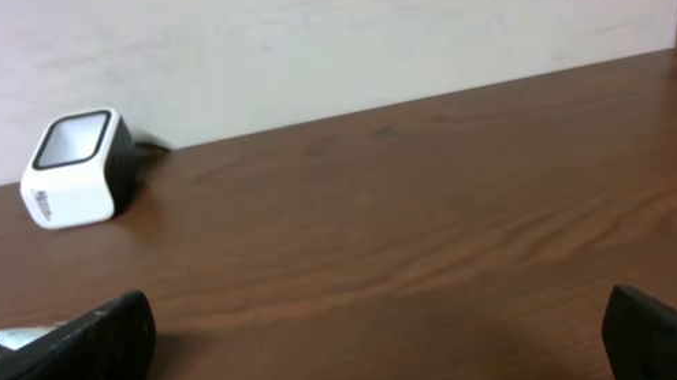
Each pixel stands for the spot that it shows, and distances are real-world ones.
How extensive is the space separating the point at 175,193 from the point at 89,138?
0.352ft

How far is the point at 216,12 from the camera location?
1.742ft

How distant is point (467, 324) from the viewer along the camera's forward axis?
288mm

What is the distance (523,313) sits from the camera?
0.286m

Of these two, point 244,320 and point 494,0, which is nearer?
point 244,320

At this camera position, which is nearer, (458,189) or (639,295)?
(639,295)

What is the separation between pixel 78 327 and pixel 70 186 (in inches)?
17.63

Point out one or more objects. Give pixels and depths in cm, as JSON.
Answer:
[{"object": "scanner", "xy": [75, 170], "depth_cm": 46.8}]

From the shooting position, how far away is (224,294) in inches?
14.18

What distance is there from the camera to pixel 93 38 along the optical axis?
1.759 ft

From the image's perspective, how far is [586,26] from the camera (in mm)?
574

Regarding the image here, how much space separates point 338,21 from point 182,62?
0.200 metres

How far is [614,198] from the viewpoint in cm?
36.0

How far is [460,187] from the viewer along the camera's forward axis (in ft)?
1.370

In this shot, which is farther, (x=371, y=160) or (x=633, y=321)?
(x=371, y=160)

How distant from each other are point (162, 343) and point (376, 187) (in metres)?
0.230

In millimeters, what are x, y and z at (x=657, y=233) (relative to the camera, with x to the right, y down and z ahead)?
(243, 33, 319)

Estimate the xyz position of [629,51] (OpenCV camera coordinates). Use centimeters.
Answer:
(42.1, -20.0, 59.8)
